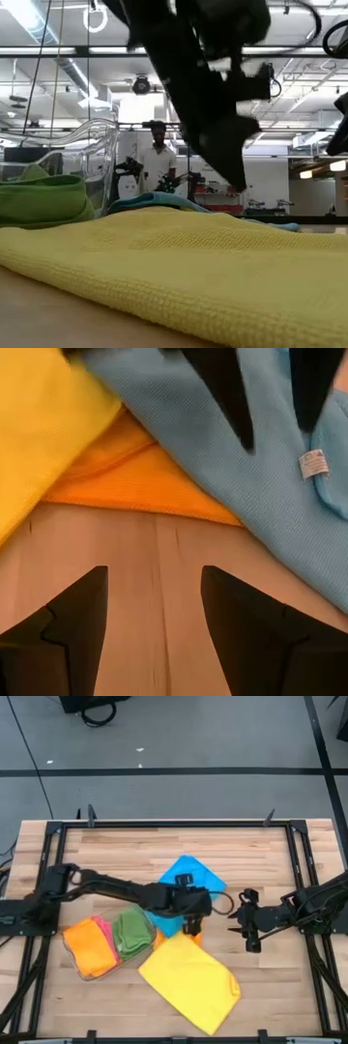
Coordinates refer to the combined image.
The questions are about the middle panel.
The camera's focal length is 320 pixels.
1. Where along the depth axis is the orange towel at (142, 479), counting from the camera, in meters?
The orange towel at (142, 479) appears at a camera distance of 0.233 meters.
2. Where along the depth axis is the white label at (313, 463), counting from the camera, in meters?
The white label at (313, 463) appears at a camera distance of 0.238 meters.
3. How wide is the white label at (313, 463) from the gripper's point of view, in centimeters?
The real width of the white label at (313, 463) is roughly 2.0 centimeters.
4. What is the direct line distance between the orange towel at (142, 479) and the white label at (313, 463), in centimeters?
The distance of the orange towel at (142, 479) from the white label at (313, 463) is about 13.1 centimeters.
